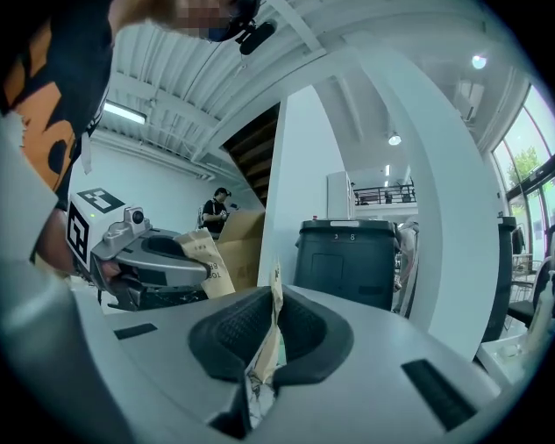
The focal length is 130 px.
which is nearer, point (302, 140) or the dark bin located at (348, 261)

the dark bin located at (348, 261)

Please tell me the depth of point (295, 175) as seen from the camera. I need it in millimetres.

around 1078 mm

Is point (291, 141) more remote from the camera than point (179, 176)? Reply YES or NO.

NO

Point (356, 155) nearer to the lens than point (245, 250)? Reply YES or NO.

NO

